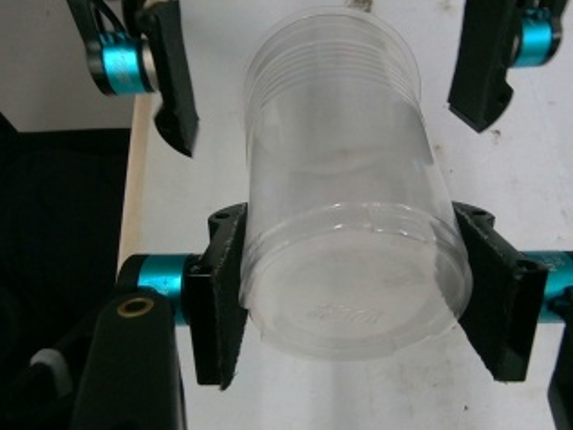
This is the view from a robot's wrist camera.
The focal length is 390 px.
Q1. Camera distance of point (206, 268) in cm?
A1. ~7.8 centimeters.

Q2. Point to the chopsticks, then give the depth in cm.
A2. Not in frame.

